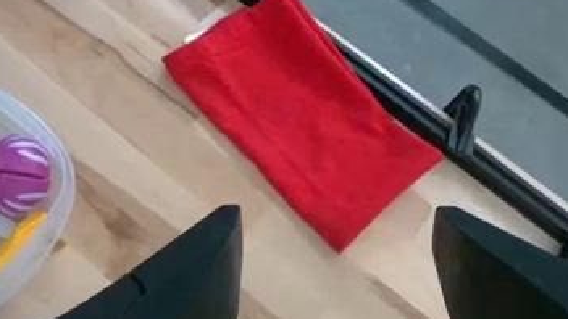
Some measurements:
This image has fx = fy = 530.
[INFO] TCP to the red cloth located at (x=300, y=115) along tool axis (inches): 13.5
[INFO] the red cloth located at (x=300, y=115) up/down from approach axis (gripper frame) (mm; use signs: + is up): -87
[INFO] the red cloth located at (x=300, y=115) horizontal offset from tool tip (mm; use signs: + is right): -13
